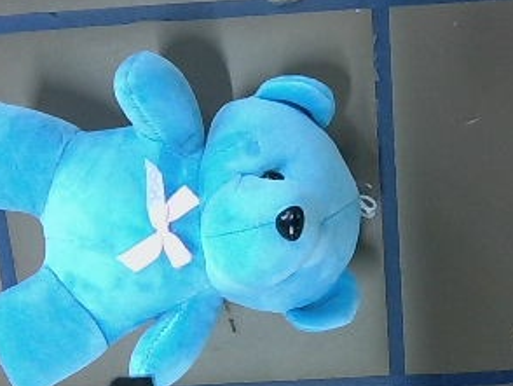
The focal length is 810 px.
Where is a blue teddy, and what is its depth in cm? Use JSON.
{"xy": [171, 222], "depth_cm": 42.8}
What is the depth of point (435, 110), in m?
0.47
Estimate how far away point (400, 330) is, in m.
0.49
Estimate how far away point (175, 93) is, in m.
0.42
